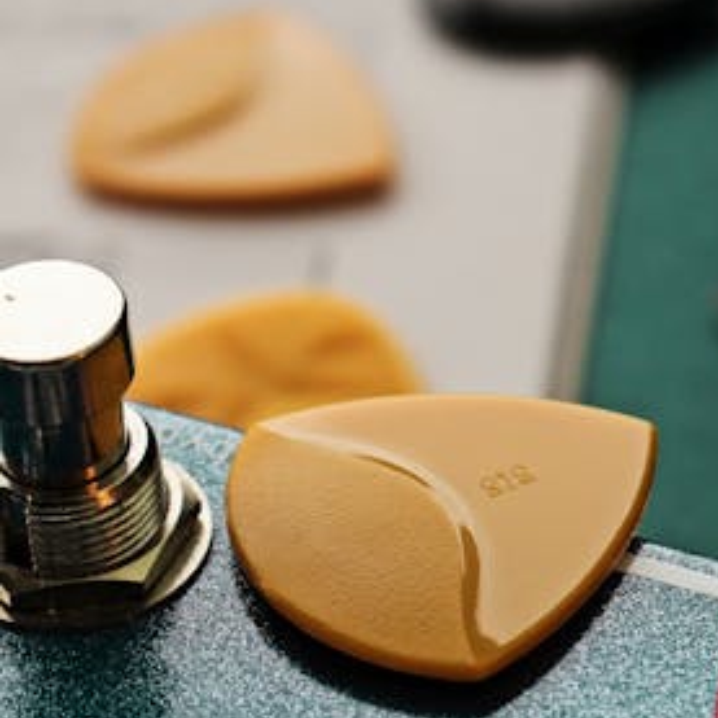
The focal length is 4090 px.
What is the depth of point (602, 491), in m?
0.275
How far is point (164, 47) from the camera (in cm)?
40.8
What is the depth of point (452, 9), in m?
0.414
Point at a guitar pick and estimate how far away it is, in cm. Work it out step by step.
Position in the image: (439, 524)
Edge pixels: (237, 540), (641, 504)
Size in pixels = √((641 - 237)² + (540 - 504)²) = 406 px
True size ≈ 2.7 cm
Distance = focal length × true size / size in pixels = 4090 × 2.7 / 406 = 27.2 cm
